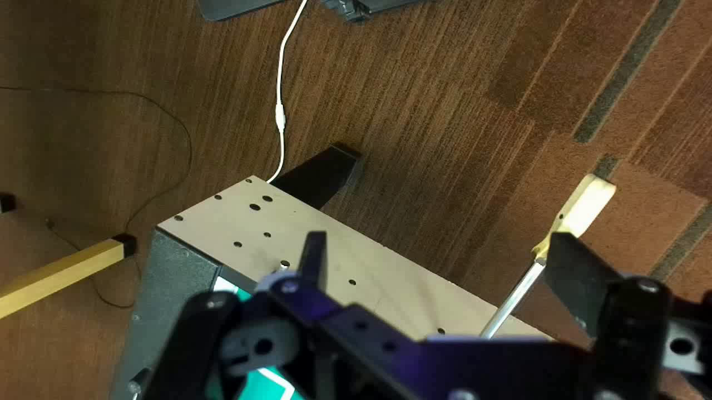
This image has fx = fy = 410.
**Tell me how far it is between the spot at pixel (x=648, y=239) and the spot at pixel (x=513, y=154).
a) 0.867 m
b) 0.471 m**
b

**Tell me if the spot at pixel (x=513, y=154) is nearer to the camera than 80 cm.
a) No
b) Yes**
a

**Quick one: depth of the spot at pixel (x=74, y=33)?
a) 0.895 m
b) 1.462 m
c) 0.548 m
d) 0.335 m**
b

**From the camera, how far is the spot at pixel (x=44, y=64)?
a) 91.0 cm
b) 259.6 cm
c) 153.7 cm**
c

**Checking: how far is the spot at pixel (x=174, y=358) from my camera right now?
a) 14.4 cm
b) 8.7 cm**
b

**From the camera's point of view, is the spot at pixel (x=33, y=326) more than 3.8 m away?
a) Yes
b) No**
b

